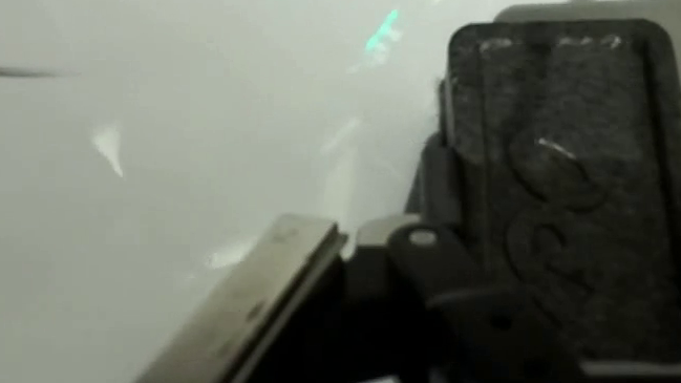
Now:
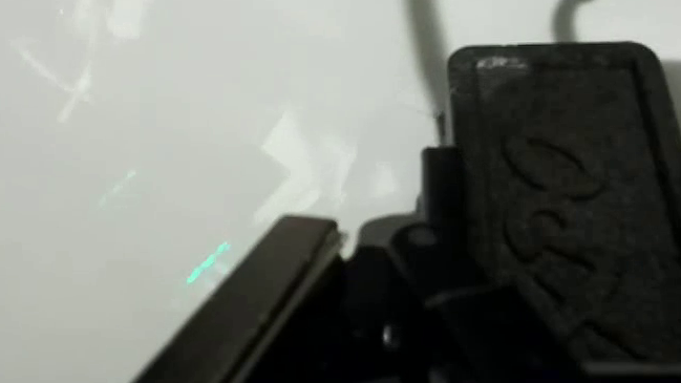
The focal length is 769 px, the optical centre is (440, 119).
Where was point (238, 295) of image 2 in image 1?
on the gripper
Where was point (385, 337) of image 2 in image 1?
on the gripper
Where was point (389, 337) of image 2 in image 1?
on the gripper
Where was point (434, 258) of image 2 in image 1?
on the gripper
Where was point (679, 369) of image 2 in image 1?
on the gripper
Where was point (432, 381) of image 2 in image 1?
on the gripper
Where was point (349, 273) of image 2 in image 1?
on the gripper
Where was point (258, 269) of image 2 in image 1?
on the gripper
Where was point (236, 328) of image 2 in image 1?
on the gripper
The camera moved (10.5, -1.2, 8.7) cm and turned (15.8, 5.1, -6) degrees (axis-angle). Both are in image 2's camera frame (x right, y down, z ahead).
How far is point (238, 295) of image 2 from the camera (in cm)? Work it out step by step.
Same point in image 1: it moves with the camera, so can't triangulate
Depth by eye ≈ 10.6 cm
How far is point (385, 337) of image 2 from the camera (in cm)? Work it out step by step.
Same point in image 1: it moves with the camera, so can't triangulate
Depth by eye ≈ 11.9 cm
